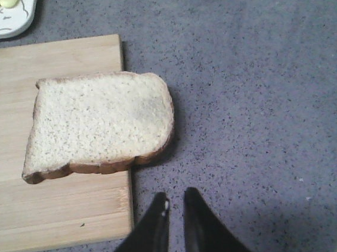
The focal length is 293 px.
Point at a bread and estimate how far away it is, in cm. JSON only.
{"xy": [98, 124], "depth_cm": 28.3}
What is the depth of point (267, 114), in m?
0.32
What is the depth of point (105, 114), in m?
0.29
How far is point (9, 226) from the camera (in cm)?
25.6
